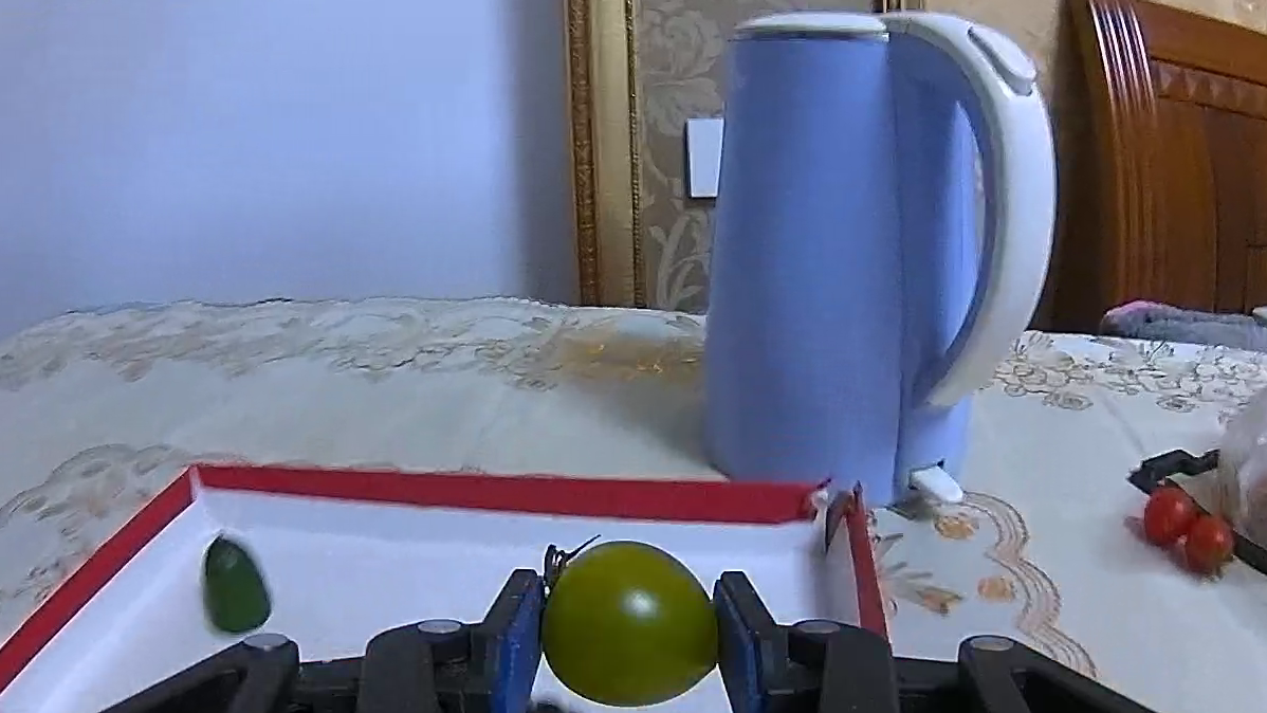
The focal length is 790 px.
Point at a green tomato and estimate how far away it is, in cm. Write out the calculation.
Location: (627, 619)
Edges: (629, 542), (629, 706)
Size in the image = 706 − 542 = 164 px
Actual size ≈ 2.9 cm
Depth = focal length × actual size ÷ size in the image = 790 × 2.9 ÷ 164 = 14.0 cm
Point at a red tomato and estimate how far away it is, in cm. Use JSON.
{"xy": [1168, 514], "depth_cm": 31.4}
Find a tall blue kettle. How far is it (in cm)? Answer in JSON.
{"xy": [862, 309], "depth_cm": 34.0}
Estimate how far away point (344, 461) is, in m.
0.43
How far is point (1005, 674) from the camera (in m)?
0.08
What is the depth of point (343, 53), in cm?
89.2
